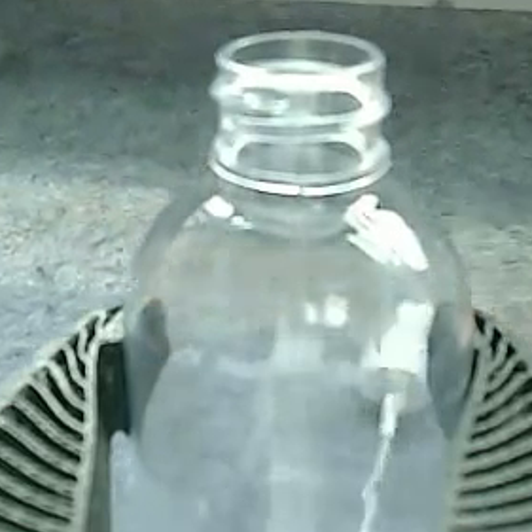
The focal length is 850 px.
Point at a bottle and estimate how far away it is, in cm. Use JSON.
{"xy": [300, 320], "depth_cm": 9.8}
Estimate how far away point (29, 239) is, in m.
0.339
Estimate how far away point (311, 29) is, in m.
0.459
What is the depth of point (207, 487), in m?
0.107
